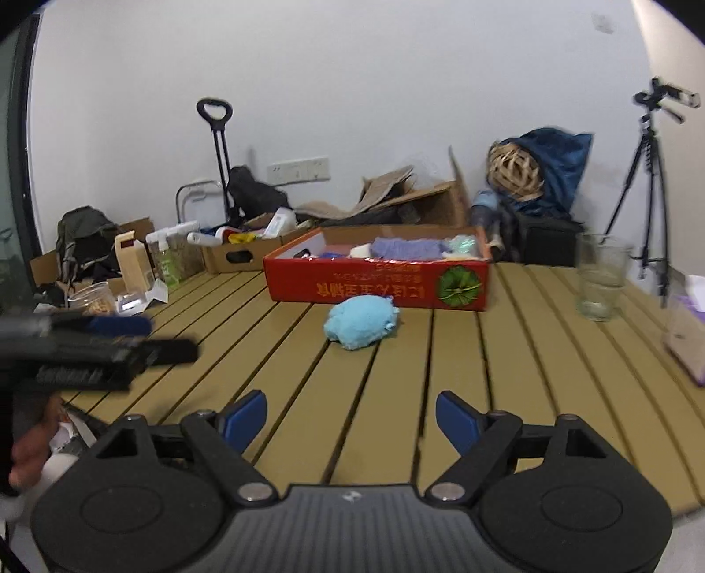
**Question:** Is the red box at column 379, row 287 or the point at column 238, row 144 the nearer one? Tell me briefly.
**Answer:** The red box at column 379, row 287, I think.

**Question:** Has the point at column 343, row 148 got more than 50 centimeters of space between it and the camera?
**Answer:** yes

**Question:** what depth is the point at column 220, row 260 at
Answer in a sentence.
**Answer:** The point at column 220, row 260 sits about 69.4 centimeters away.

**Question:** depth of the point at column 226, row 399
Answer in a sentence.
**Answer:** Its depth is about 29.7 centimeters.

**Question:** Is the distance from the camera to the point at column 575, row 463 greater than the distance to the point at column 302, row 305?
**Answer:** no

